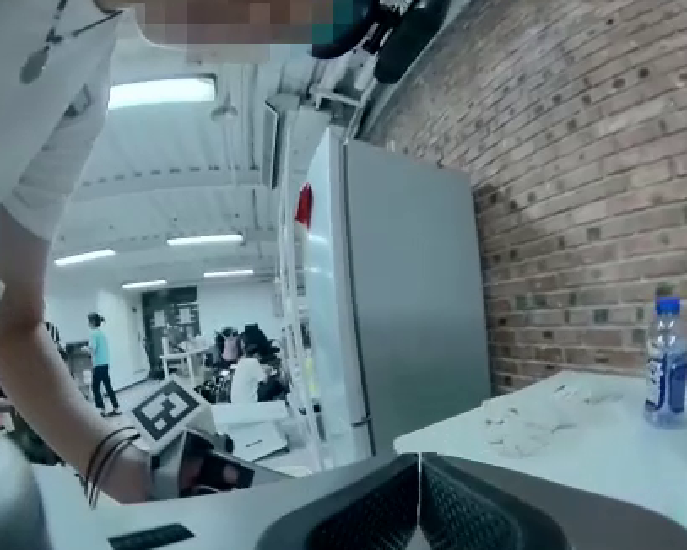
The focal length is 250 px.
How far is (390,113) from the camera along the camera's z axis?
5.619ft

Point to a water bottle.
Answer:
[665,355]

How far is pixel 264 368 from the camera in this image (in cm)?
315.2

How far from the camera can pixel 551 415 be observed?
24.1cm

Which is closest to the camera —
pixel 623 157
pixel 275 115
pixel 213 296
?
pixel 623 157

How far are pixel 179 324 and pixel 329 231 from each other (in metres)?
5.548

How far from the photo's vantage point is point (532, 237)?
68.1 cm

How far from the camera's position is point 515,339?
724mm

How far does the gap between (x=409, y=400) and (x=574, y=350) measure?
1.704ft

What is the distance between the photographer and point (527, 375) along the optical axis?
660 millimetres

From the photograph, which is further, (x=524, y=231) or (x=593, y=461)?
(x=524, y=231)

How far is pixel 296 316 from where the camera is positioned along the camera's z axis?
1.160 m

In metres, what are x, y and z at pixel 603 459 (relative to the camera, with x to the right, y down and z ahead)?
(0.312, 0.222, 0.155)

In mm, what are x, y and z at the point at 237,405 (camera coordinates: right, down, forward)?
(-923, 1017, 1956)

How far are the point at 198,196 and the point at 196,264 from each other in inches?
72.35

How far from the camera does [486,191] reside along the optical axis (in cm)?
88.1

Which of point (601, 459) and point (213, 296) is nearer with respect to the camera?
point (601, 459)

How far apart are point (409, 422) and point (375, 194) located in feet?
2.204
